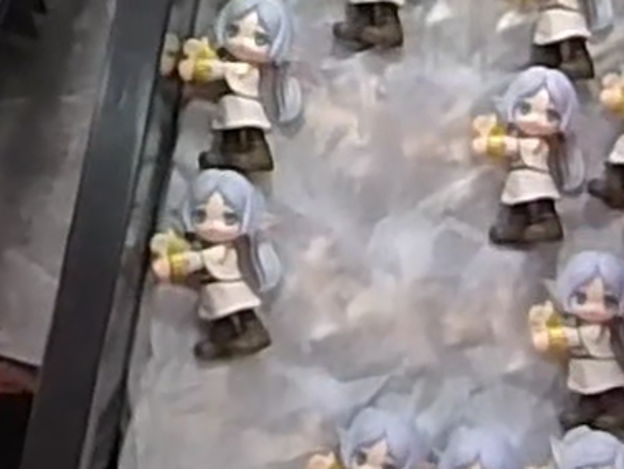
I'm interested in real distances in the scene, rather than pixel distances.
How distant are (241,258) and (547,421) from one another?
0.408 feet

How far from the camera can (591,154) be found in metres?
0.429

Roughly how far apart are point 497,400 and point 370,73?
0.129 meters

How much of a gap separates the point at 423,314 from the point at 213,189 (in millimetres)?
88

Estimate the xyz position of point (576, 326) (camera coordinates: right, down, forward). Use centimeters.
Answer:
(9.4, 3.3, 40.6)

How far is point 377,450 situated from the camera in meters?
0.385

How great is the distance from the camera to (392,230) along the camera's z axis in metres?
0.425

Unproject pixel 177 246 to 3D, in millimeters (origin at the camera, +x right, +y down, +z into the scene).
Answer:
(-46, 4, 402)

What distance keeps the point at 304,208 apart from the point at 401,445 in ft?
0.304

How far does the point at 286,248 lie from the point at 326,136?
4.4cm

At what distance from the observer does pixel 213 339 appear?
1.337ft

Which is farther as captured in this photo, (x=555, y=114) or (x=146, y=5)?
(x=555, y=114)

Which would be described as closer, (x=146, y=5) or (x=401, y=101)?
(x=146, y=5)

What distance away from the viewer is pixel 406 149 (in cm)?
43.0

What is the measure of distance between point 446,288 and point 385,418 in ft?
0.186

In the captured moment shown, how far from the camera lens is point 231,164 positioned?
40.7 cm

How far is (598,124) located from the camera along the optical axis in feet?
1.414

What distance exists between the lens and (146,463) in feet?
1.258

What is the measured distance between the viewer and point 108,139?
1.186 feet

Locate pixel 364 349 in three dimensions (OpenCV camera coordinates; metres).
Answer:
(0.019, 0.041, 0.415)
